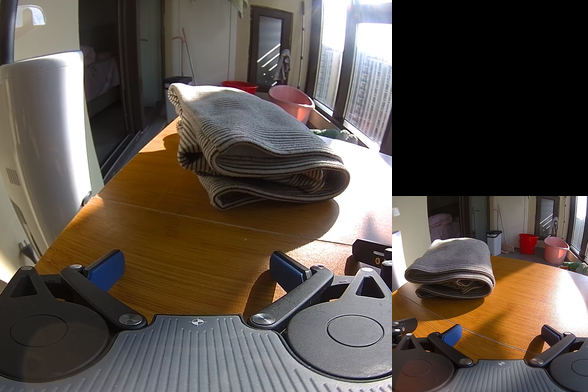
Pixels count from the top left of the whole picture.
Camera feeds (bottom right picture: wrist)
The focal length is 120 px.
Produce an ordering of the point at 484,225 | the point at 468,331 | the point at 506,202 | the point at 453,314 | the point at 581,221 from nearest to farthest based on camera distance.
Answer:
1. the point at 468,331
2. the point at 453,314
3. the point at 581,221
4. the point at 506,202
5. the point at 484,225

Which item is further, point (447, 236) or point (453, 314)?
point (447, 236)

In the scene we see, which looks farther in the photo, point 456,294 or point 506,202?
point 506,202

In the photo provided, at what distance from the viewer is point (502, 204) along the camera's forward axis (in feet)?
5.707

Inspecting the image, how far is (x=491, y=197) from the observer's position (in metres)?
1.723

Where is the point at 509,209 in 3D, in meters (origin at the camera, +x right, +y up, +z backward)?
(0.314, 1.515, -1.769)

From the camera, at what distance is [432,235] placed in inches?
58.93

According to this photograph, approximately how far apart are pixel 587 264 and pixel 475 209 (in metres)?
1.910

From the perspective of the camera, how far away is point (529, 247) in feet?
6.005

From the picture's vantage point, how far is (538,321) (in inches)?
5.56

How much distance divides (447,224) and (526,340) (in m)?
2.154

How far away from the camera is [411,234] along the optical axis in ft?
1.731

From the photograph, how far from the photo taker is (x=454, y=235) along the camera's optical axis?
2051 mm

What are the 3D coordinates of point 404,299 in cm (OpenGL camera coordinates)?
(-16.4, -0.9, -19.2)

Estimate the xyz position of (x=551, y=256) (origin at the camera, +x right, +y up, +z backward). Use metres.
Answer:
(0.892, 0.569, -1.571)

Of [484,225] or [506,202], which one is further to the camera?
[484,225]

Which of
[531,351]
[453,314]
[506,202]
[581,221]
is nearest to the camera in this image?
[531,351]

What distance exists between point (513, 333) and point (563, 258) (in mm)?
1878

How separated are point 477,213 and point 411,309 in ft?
7.123

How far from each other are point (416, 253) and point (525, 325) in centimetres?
73.8

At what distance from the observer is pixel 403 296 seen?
0.665 feet

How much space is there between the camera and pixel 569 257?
1558 mm

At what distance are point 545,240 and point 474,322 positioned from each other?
197.7 centimetres
